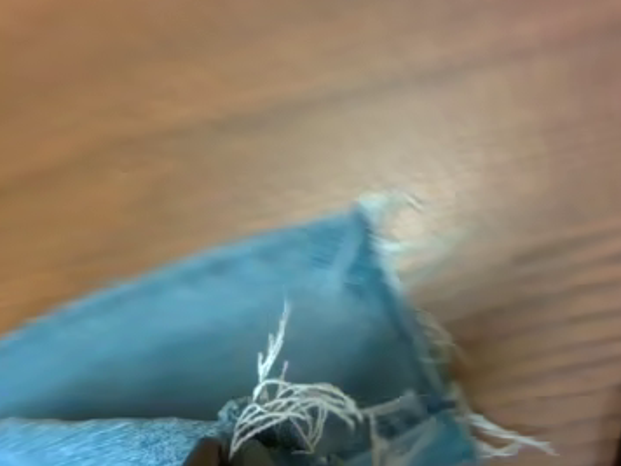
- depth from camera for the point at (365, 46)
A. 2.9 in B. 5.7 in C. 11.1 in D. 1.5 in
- C
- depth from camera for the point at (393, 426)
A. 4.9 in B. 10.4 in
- B
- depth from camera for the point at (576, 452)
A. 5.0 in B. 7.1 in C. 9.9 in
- C
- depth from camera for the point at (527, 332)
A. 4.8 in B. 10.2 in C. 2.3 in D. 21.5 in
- B
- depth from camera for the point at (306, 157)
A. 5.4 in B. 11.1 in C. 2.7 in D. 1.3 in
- B
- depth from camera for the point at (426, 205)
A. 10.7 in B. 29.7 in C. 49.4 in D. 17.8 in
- A
